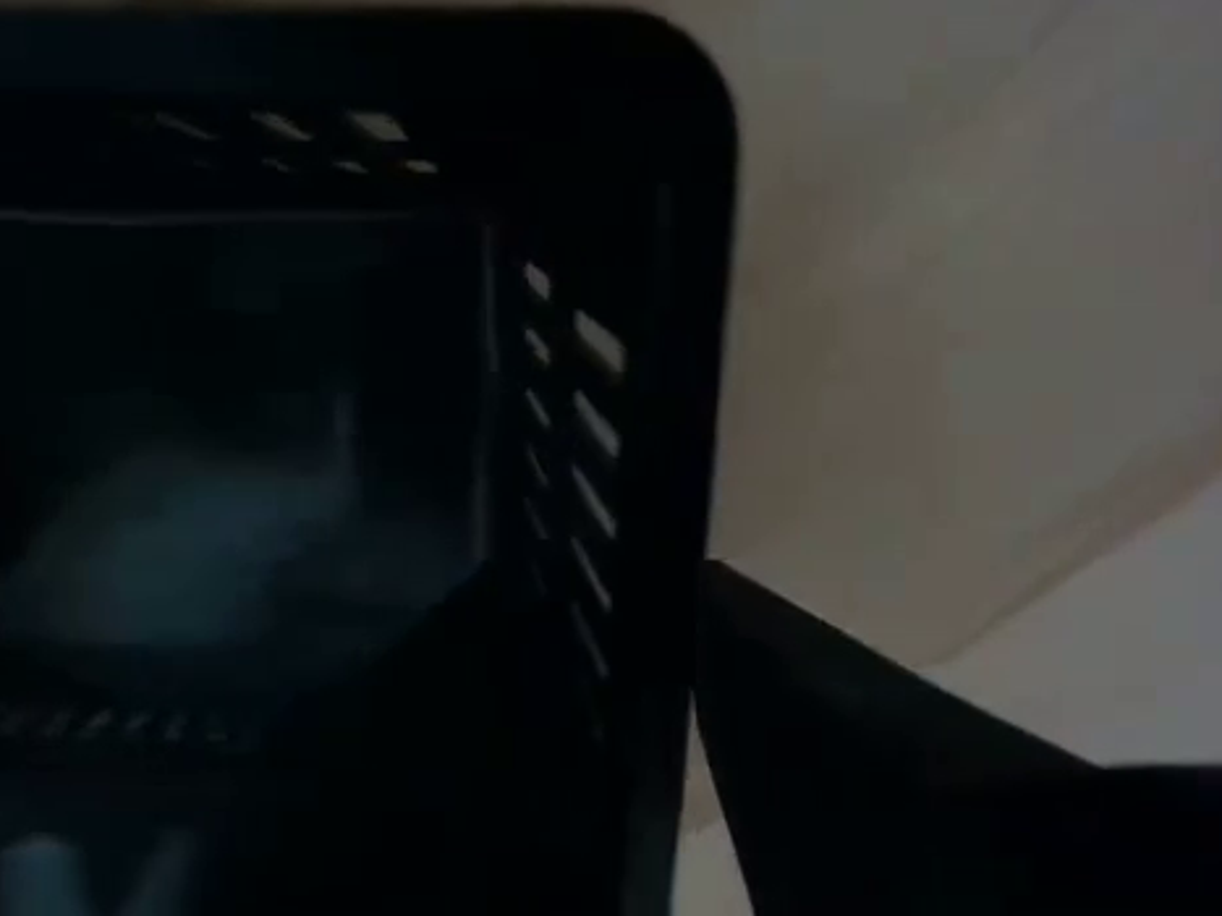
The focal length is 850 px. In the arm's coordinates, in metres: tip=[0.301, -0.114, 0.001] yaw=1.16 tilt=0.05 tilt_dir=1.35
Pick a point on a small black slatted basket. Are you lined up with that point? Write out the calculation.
Small black slatted basket: pixel (210, 317)
Going straight down, the gripper lands at: (613, 600)
Error right in the picture ≈ -0.050 m
Error up in the picture ≈ 0.036 m
Picture right, in the arm's axes = (cos(yaw), sin(yaw)) = (cos(1.16), sin(1.16)) = (0.399, 0.917)
Picture up, in the arm's axes = (-sin(yaw), cos(yaw)) = (-0.917, 0.399)
Move = error right × picture right + error up × picture up = -0.050 × (0.399, 0.917) + 0.036 × (-0.917, 0.399) = (-0.053, -0.031) m
Target = tip + move = (0.301, -0.114) + (-0.053, -0.031) = (0.248, -0.145) m
Distance to move = √((-0.053)² + (-0.031)²) = 0.061 m
Lined up (within 0.02 m)? 0.061 ≥ 0.02, so no
